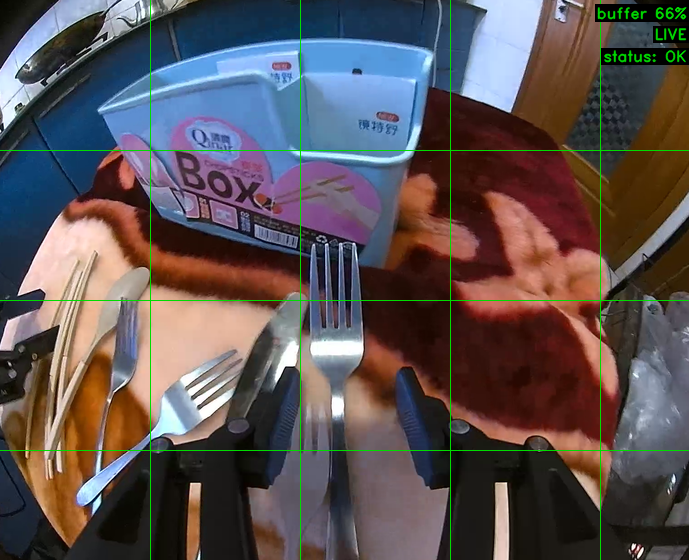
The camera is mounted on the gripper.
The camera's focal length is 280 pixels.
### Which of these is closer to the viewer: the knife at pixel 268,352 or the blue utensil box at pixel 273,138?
the blue utensil box

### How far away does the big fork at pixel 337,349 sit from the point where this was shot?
12.8 cm

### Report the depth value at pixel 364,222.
12.8 cm

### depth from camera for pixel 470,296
14.0 cm

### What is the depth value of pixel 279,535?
8.3 cm

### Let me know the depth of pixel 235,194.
13.0 cm

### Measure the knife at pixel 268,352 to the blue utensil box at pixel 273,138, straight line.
9.4 cm

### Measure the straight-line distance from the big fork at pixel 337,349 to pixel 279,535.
9.7 cm

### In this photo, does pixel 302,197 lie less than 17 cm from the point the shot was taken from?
yes

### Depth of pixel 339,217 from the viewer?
12.8 cm

